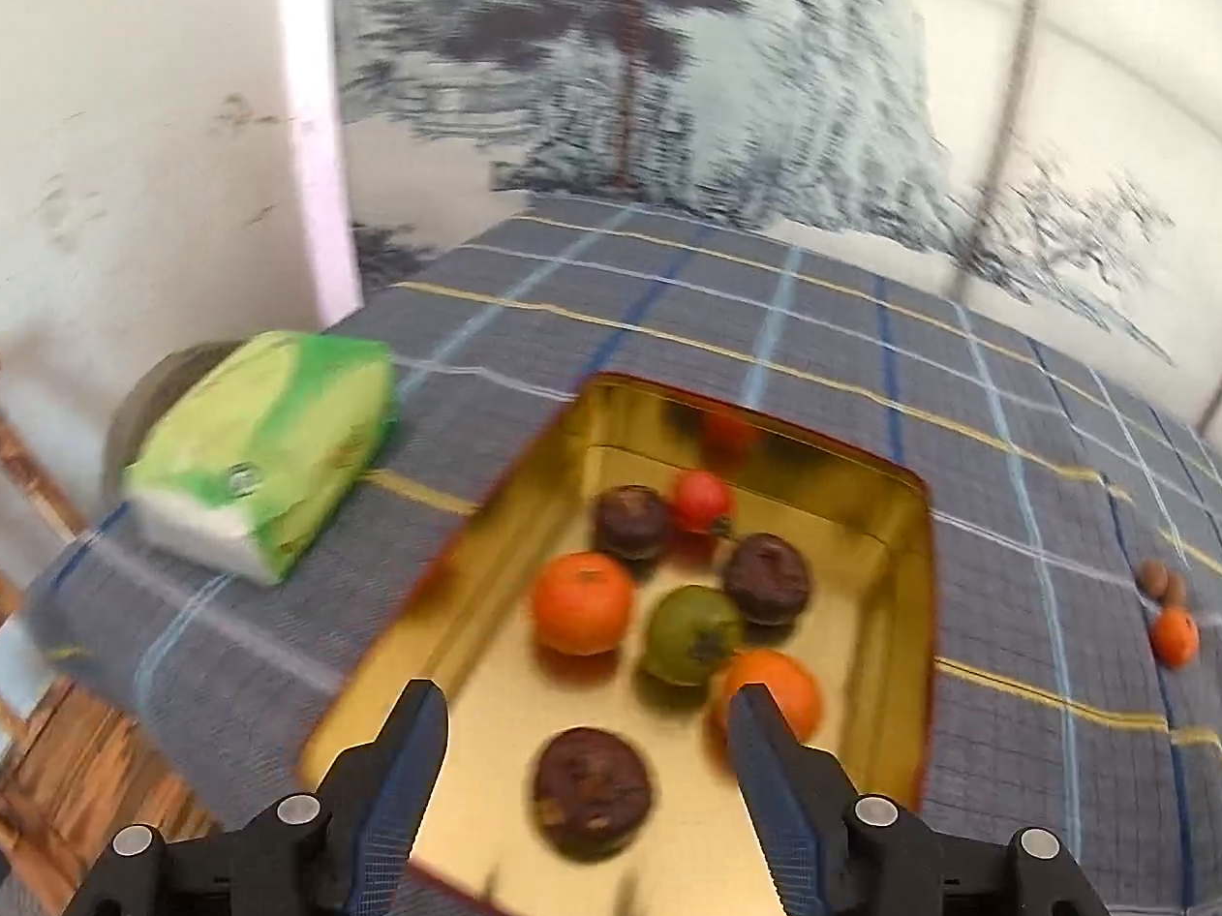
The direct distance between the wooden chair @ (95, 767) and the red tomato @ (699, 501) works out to 26.1 inches.
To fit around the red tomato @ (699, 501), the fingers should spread 1.2 inches.
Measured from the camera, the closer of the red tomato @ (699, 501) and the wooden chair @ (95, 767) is the red tomato.
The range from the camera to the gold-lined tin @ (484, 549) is 9.3 inches.
